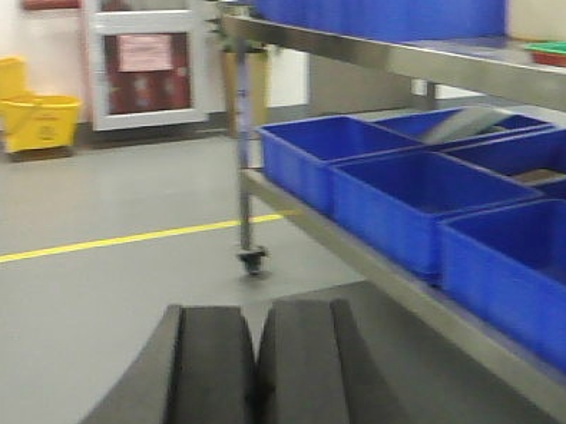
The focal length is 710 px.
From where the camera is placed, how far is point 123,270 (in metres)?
2.454

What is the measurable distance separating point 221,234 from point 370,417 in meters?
2.682

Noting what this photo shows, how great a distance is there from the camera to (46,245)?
8.730ft

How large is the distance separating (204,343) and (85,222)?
290.0 cm

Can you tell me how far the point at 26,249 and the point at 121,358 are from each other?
0.918 metres

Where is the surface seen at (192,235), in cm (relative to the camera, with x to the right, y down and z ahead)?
(-34.7, 9.2, 274.2)

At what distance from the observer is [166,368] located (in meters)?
0.096

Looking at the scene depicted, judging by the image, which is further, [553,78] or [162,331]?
[553,78]

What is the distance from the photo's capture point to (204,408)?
3.64 inches

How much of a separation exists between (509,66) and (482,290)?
44.5 centimetres

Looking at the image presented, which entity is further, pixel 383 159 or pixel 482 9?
pixel 383 159

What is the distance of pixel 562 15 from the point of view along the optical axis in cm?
151.9

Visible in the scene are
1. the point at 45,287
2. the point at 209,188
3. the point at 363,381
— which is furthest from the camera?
the point at 209,188

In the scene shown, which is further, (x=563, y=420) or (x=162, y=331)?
(x=563, y=420)

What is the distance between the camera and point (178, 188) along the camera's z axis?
10.884ft

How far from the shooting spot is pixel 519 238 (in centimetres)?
153.4

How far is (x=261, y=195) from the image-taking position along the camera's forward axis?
2176 mm

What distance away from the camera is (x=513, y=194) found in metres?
1.678

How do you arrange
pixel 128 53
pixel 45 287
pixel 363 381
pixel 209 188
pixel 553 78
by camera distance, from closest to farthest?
1. pixel 363 381
2. pixel 553 78
3. pixel 45 287
4. pixel 209 188
5. pixel 128 53

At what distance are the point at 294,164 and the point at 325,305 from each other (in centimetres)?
191.1

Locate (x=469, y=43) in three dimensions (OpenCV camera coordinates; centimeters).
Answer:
(39.4, -35.6, 149.9)

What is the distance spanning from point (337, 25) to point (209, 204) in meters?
1.572

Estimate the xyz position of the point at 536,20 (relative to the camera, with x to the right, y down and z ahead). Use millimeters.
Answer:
(563, -426, 1581)
